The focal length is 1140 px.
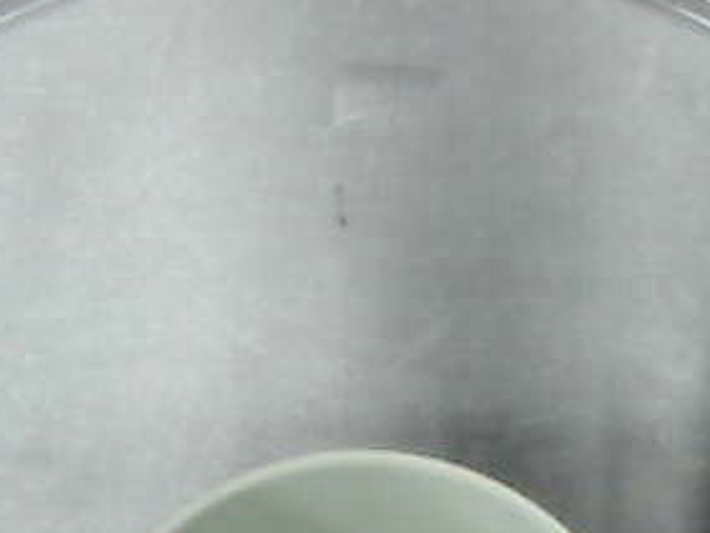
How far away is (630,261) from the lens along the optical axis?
39.9cm

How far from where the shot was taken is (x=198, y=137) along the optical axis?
0.42 meters

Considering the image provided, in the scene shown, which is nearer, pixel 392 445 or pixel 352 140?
pixel 392 445

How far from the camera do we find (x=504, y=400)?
388mm

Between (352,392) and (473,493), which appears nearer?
(473,493)

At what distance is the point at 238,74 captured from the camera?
1.396ft

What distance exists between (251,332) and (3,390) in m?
0.09

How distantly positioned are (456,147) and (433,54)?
3.6 cm

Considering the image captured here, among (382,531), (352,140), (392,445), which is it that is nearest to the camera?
(382,531)

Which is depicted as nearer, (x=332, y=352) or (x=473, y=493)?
(x=473, y=493)

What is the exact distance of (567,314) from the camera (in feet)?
1.29

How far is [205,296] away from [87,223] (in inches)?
1.99

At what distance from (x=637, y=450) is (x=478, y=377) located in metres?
0.06

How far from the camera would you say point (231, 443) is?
0.39m

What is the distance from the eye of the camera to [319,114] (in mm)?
420

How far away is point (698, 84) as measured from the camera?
41.6cm

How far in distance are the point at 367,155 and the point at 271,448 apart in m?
0.11

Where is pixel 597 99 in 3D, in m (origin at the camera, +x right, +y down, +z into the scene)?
(0.086, -0.059, 0.416)

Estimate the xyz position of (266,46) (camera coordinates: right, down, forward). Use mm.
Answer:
(-32, -79, 428)

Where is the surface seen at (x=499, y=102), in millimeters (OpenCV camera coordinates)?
(51, -58, 418)

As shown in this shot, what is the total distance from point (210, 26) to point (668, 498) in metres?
0.23

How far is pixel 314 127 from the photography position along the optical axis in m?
0.42

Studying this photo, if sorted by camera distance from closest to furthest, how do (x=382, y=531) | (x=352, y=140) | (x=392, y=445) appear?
(x=382, y=531) < (x=392, y=445) < (x=352, y=140)
